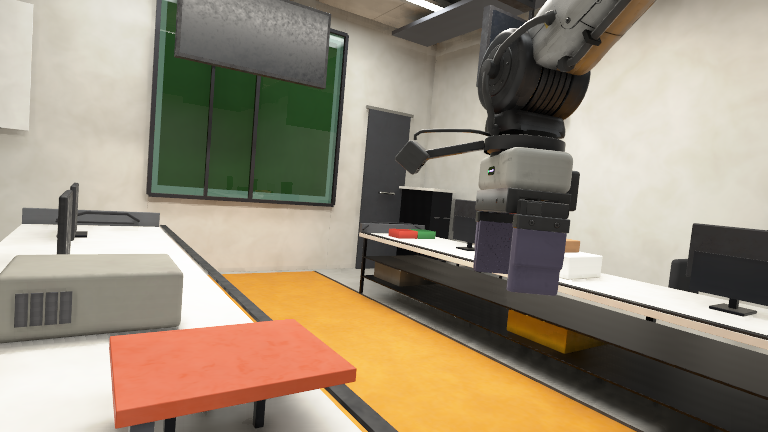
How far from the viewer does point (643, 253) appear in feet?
15.048

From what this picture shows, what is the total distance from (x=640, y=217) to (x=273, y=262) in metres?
4.681

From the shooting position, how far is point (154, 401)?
28.69 inches

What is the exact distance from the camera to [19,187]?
4.677 m

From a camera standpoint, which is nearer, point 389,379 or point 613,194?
point 389,379

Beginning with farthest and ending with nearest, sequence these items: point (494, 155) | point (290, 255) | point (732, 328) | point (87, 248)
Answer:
1. point (290, 255)
2. point (87, 248)
3. point (732, 328)
4. point (494, 155)

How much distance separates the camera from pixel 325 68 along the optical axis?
5.075 meters

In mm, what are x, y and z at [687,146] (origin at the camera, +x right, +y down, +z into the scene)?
(2976, -681, 4284)

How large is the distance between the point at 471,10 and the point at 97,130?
4685 mm

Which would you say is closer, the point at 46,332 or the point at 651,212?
the point at 46,332

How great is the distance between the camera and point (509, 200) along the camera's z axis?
0.348 meters

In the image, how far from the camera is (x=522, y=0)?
3.056 metres

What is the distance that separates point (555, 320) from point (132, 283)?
109.59 inches

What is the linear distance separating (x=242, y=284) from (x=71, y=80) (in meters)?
2.946

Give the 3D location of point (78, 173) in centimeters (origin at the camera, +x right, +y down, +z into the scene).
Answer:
(-346.0, -48.1, 494.8)

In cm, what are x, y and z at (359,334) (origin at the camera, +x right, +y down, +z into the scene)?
(-21.9, 106.0, 390.8)

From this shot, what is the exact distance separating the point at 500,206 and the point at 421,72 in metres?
7.479

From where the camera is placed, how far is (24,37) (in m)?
4.509

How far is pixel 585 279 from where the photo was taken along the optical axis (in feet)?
11.158

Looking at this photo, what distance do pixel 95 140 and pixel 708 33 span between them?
6.517 meters

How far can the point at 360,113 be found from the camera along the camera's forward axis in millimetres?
6853

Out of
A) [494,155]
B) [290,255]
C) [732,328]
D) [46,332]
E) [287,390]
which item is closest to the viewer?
[494,155]

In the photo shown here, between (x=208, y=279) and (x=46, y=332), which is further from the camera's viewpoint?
(x=208, y=279)
